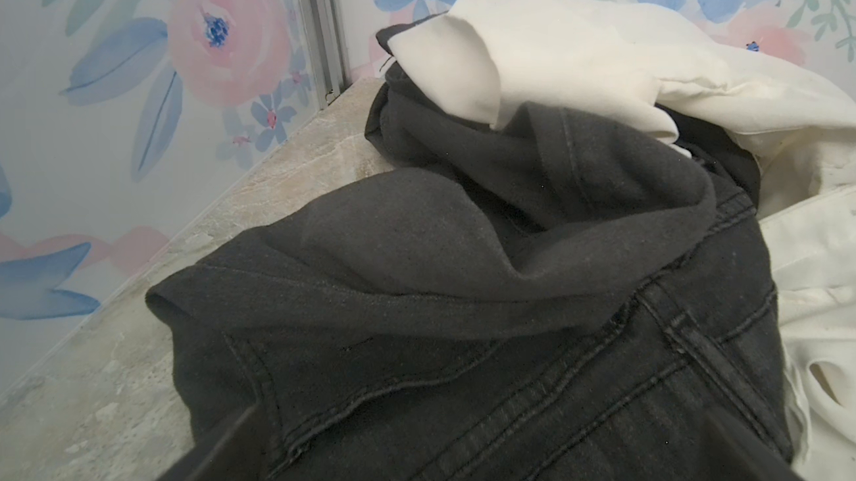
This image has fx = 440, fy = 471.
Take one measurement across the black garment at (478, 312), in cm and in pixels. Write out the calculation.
Actual span ≈ 28.9 cm
Edges: (154, 312), (775, 312)
Span in pixels = 775 - 154 = 621 px
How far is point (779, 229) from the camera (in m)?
0.227
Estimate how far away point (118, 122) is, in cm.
30.9
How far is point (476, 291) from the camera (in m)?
0.159
